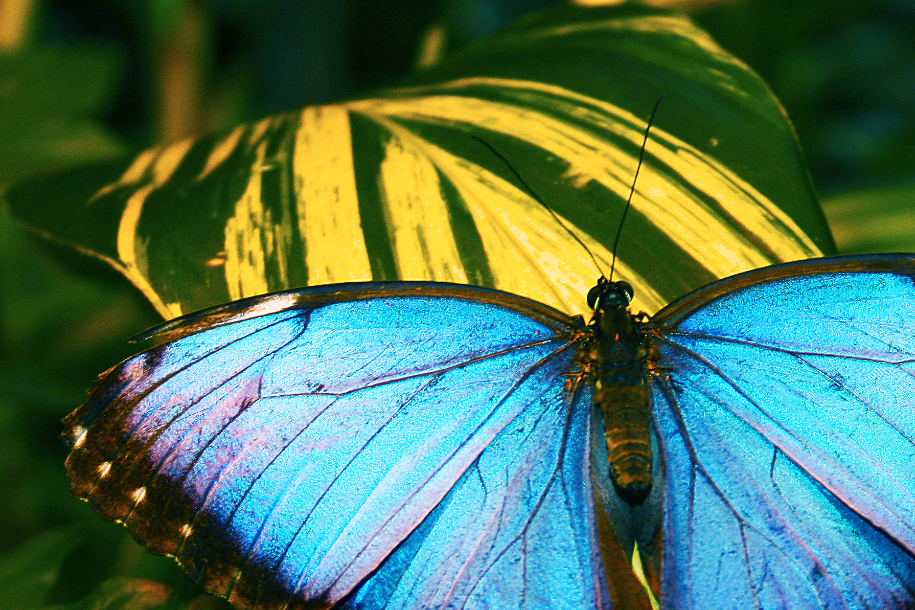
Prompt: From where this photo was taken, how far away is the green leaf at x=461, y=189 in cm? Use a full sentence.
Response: Measured from the camera, the green leaf at x=461, y=189 is 12.4 centimeters away.

